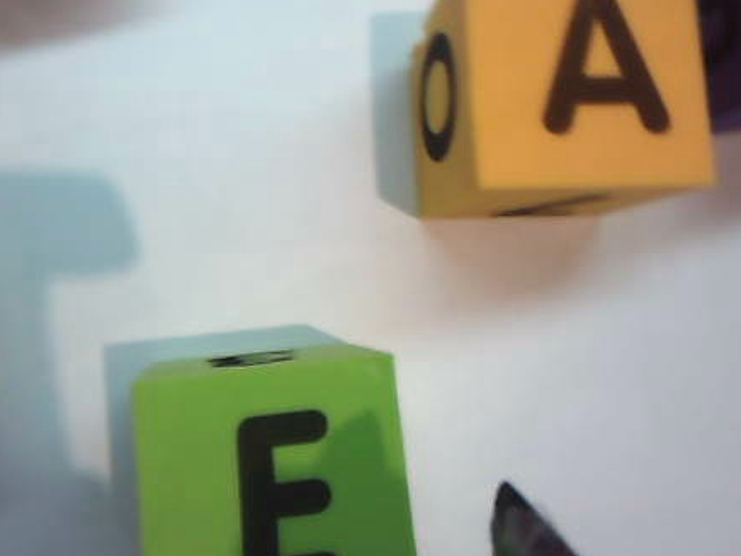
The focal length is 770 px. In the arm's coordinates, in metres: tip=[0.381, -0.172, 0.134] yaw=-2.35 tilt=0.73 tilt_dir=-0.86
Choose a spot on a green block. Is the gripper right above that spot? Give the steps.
Green block: at (269, 453)
Spot straight below the gripper: (236, 466)
Offset right in the picture ≈ 0.006 m
Offset up in the picture ≈ 0.002 m
Picture right, in the arm's axes = (cos(yaw), sin(yaw)) = (cos(-2.35), sin(-2.35)) = (-0.703, -0.711)
Picture up, in the arm's axes = (-sin(yaw), cos(yaw)) = (0.711, -0.703)
Move = offset right × picture right + offset up × picture up = 0.006 × (-0.703, -0.711) + 0.002 × (0.711, -0.703) = (-0.003, -0.006) m
Goal = tip + move = (0.381, -0.172) + (-0.003, -0.006) = (0.378, -0.178) m
Length of the move = √((-0.003)² + (-0.006)²) = 0.007 m
Lined up (within 0.02 m)? 0.007 < 0.02, so yes
